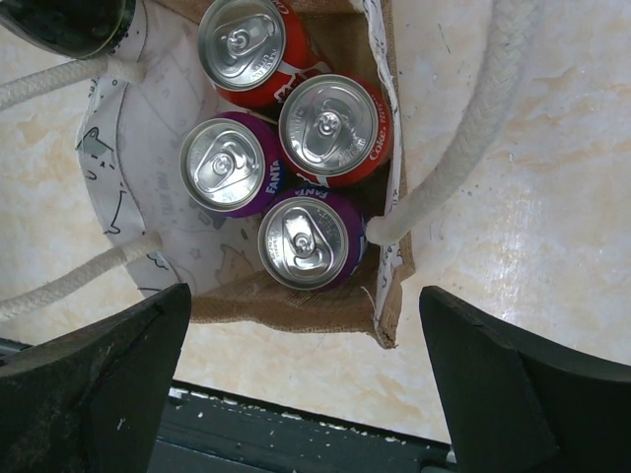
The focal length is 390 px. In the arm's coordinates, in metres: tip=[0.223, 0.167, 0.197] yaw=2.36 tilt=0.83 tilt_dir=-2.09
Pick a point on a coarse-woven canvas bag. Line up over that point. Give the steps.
Coarse-woven canvas bag: pixel (134, 128)
Where the gripper would land: (342, 265)
Gap right in the image ≈ -0.135 m
Gap up in the image ≈ 0.083 m
Image right, in the arm's axes = (cos(yaw), sin(yaw)) = (cos(2.36), sin(2.36)) = (-0.710, 0.704)
Image up, in the arm's axes = (-sin(yaw), cos(yaw)) = (-0.704, -0.710)
Move = gap right · image right + gap up · image up = -0.135 · (-0.710, 0.704) + 0.083 · (-0.704, -0.710) = (0.037, -0.154) m
New position = tip + move = (0.223, 0.167) + (0.037, -0.154) = (0.260, 0.013) m
Distance to move = √(0.037² + (-0.154)²) = 0.158 m
Lined up before moving (within 0.02 m)? 0.158 ≥ 0.02, so no
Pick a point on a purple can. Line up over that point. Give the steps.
Purple can: pixel (231, 158)
Where the gripper would land: (342, 265)
Gap right in the image ≈ -0.065 m
Gap up in the image ≈ 0.061 m
Image right, in the arm's axes = (cos(yaw), sin(yaw)) = (cos(2.36), sin(2.36)) = (-0.710, 0.704)
Image up, in the arm's axes = (-sin(yaw), cos(yaw)) = (-0.704, -0.710)
Move = gap right · image right + gap up · image up = -0.065 · (-0.710, 0.704) + 0.061 · (-0.704, -0.710) = (0.003, -0.089) m
New position = tip + move = (0.223, 0.167) + (0.003, -0.089) = (0.226, 0.078) m
Distance to move = √(0.003² + (-0.089)²) = 0.089 m
Lined up before moving (within 0.02 m)? 0.089 ≥ 0.02, so no
